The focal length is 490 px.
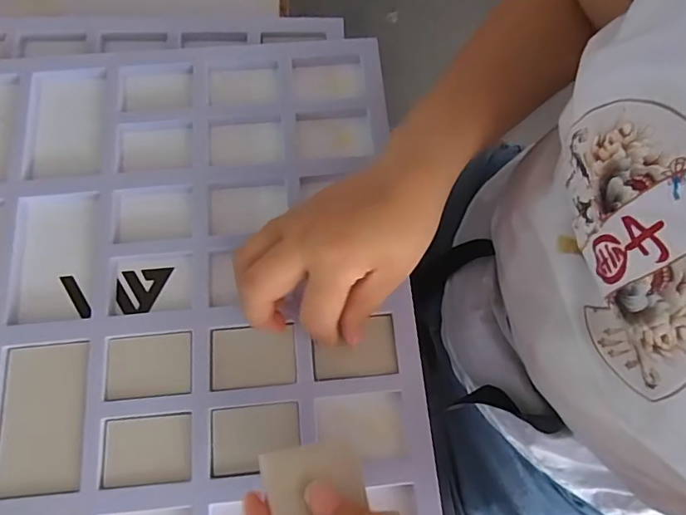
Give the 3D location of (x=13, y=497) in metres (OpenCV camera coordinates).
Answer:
(-0.194, 0.142, 0.286)

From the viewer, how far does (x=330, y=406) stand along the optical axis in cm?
30.1

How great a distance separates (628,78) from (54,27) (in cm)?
42.3

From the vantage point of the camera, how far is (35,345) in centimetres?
31.3

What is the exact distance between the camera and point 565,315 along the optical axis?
278mm

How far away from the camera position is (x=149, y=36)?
1.320 feet

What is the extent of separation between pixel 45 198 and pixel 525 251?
0.330 metres

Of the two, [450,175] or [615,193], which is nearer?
[615,193]

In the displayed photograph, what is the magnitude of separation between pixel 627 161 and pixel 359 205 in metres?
0.128

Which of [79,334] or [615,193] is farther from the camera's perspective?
[79,334]

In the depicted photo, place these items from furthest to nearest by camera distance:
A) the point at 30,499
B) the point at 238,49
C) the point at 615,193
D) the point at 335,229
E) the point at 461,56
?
1. the point at 238,49
2. the point at 461,56
3. the point at 30,499
4. the point at 335,229
5. the point at 615,193

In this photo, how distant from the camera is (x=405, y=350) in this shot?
1.025 ft

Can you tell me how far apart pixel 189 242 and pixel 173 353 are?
7.5 cm

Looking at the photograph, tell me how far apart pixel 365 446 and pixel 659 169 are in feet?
0.700

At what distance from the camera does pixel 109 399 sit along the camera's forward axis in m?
0.302

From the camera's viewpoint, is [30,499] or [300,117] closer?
[30,499]

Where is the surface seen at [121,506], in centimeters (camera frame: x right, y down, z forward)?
(-12.9, 14.5, 28.2)

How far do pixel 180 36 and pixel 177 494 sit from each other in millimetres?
345

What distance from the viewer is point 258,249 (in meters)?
0.275

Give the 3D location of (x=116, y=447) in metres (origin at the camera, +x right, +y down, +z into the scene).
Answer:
(-0.137, 0.115, 0.293)

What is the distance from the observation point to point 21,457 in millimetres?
295

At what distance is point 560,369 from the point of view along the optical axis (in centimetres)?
28.9

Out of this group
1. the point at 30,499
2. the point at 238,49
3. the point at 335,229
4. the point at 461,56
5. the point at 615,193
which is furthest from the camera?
the point at 238,49
